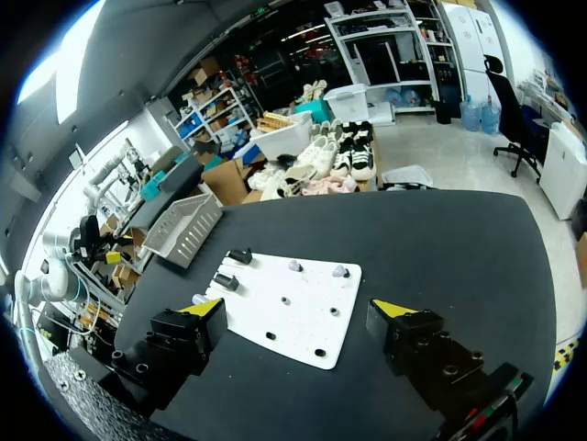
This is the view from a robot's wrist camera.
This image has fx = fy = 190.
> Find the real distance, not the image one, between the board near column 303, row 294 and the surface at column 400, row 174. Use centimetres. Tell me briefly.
Best guess: 154.5 cm.
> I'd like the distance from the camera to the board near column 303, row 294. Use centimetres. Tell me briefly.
28.5 cm from the camera.
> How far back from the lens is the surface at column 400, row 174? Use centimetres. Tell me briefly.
Roughly 142.9 cm from the viewpoint.
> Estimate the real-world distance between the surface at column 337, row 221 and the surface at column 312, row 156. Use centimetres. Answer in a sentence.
My estimate is 68.8 cm.
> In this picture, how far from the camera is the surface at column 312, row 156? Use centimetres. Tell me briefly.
94.8 cm or so.
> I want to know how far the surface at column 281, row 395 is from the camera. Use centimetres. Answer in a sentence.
That's 19.4 cm.
